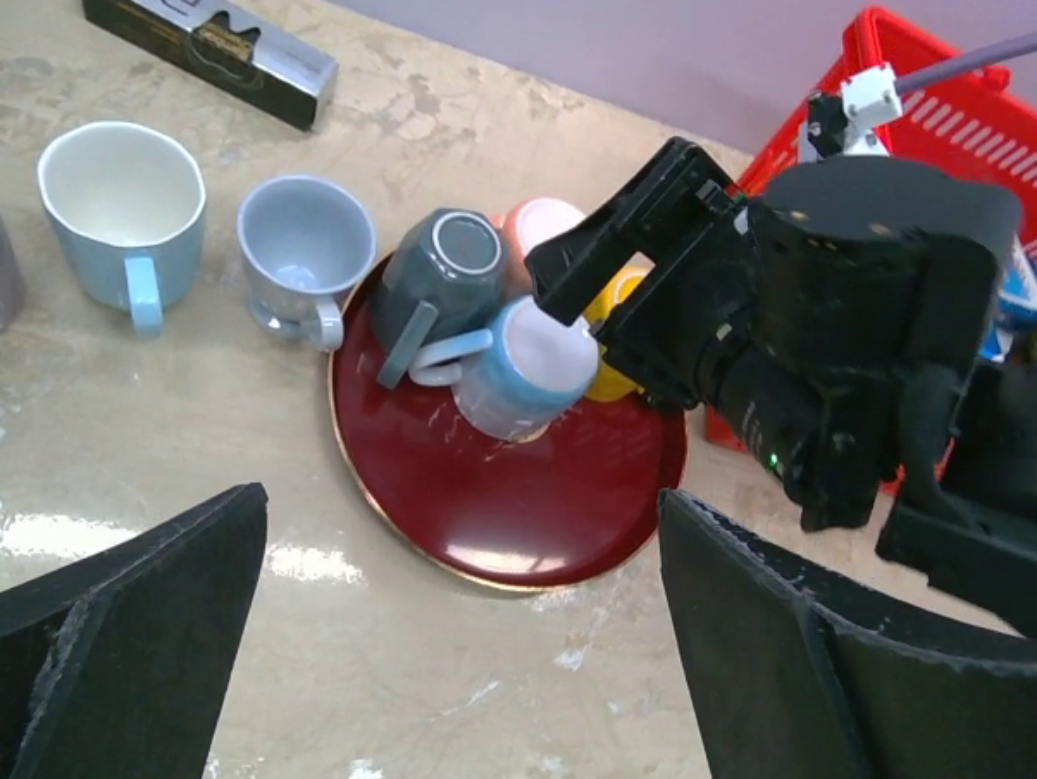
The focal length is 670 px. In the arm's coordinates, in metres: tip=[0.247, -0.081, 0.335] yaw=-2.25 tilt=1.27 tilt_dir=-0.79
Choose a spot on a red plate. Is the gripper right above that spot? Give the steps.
Red plate: at (552, 511)
Spot straight below the gripper: (298, 619)
Error right in the picture ≈ 0.181 m
Error up in the picture ≈ 0.087 m
Picture right, in the arm's axes = (cos(yaw), sin(yaw)) = (cos(-2.25), sin(-2.25)) = (-0.628, -0.778)
Picture up, in the arm's axes = (-sin(yaw), cos(yaw)) = (0.778, -0.628)
Move = error right × picture right + error up × picture up = 0.181 × (-0.628, -0.778) + 0.087 × (0.778, -0.628) = (-0.046, -0.195) m
Target = tip + move = (0.247, -0.081) + (-0.046, -0.195) = (0.201, -0.276) m
Distance to move = √((-0.046)² + (-0.195)²) = 0.200 m
Lined up (within 0.02 m)? 0.200 ≥ 0.02, so no
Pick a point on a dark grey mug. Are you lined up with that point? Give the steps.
Dark grey mug: at (438, 292)
Spot straight below the gripper: (298, 619)
Error right in the picture ≈ 0.055 m
Error up in the picture ≈ 0.196 m
Picture right, in the arm's axes = (cos(yaw), sin(yaw)) = (cos(-2.25), sin(-2.25)) = (-0.628, -0.778)
Picture up, in the arm's axes = (-sin(yaw), cos(yaw)) = (0.778, -0.628)
Move = error right × picture right + error up × picture up = 0.055 × (-0.628, -0.778) + 0.196 × (0.778, -0.628) = (0.118, -0.166) m
Target = tip + move = (0.247, -0.081) + (0.118, -0.166) = (0.365, -0.247) m
Distance to move = √(0.118² + (-0.166)²) = 0.204 m
Lined up (within 0.02 m)? 0.204 ≥ 0.02, so no
